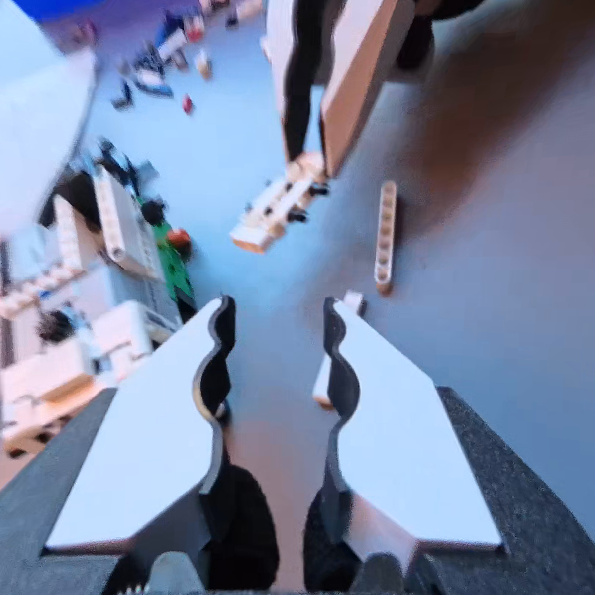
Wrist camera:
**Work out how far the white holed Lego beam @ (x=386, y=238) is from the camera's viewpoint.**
The white holed Lego beam @ (x=386, y=238) appears at a camera distance of 201 millimeters.

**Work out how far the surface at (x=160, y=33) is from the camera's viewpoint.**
The surface at (x=160, y=33) appears at a camera distance of 348 millimeters.

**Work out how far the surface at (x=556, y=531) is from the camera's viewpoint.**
The surface at (x=556, y=531) appears at a camera distance of 62 millimeters.

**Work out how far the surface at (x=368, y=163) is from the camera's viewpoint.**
The surface at (x=368, y=163) appears at a camera distance of 233 millimeters.

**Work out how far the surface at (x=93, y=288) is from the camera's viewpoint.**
The surface at (x=93, y=288) appears at a camera distance of 169 millimeters.

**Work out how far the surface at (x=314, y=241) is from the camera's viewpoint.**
The surface at (x=314, y=241) appears at a camera distance of 223 millimeters.

